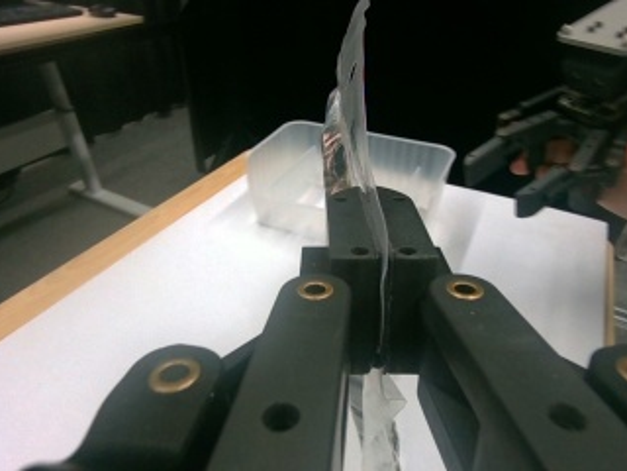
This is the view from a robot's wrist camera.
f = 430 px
What's the distance between pixel (240, 118) and the tub at (296, 177)? Measure in millimetres. Answer in a sentence. Don't guess: give "null" if it isn't shown. It's about 924 millimetres.
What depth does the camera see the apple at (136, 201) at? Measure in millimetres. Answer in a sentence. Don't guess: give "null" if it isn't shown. null
Give me the range from the camera to pixel (216, 179). Measure in millimetres. Tell me briefly. Maybe 684 millimetres.
